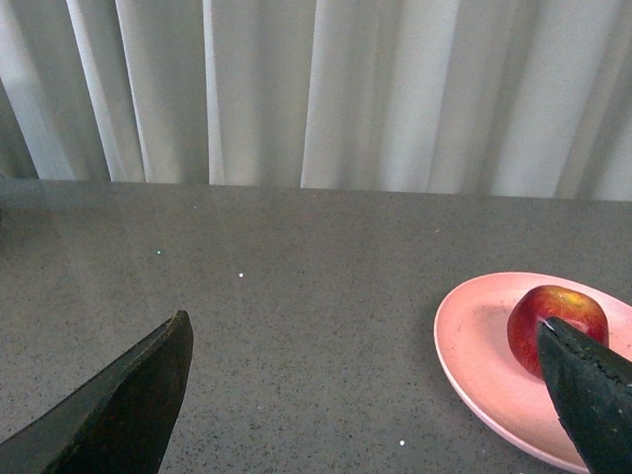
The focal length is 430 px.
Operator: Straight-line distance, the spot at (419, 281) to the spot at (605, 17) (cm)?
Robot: Roughly 42.3 cm.
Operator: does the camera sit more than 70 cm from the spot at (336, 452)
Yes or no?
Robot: No.
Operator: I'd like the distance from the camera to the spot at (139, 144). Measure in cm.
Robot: Roughly 71.3 cm.
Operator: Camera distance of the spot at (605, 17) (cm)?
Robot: Roughly 54.7 cm.
